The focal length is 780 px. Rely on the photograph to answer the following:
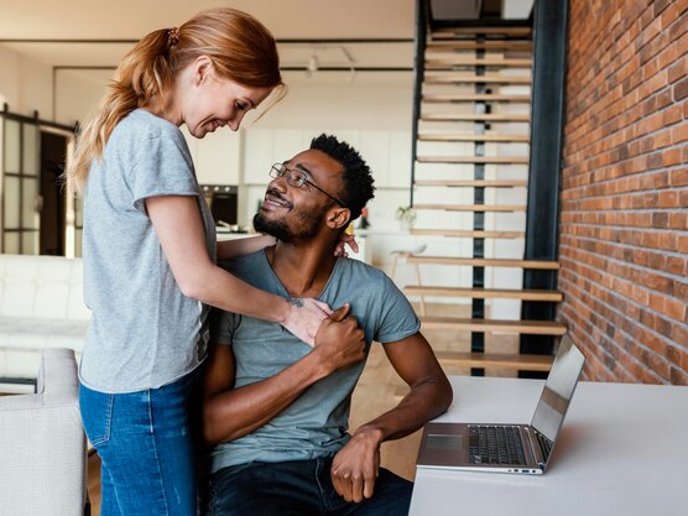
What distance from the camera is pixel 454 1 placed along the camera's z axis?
7.80 m

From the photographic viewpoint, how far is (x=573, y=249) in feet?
15.4

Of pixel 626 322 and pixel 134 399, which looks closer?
pixel 134 399

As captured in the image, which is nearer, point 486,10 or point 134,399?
point 134,399

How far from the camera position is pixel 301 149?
414 inches

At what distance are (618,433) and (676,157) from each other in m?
1.34

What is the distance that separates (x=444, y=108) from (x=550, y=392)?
9.62 m

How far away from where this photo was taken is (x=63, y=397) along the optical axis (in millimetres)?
1663

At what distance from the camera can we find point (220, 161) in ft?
35.2

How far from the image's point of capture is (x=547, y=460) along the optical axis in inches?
49.7

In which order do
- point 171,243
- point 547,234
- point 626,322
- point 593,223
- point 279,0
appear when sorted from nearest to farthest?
point 171,243 → point 626,322 → point 593,223 → point 547,234 → point 279,0

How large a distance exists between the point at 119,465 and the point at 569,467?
79cm

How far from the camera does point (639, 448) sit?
4.64 ft

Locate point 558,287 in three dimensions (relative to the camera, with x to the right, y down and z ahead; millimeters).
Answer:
(1430, 198, 5224)

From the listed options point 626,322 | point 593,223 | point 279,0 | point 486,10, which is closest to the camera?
point 626,322

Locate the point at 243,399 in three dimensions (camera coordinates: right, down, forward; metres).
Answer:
(-0.20, 0.28, 1.52)

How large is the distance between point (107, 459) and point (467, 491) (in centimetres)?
65

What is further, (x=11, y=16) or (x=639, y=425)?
(x=11, y=16)

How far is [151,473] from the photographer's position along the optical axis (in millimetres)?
1395

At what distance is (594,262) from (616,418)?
249 cm

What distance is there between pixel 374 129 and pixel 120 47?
353 cm

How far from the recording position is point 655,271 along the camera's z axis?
2.73 m

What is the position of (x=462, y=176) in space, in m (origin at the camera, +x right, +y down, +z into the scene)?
(1.53, -1.06, 10.12)
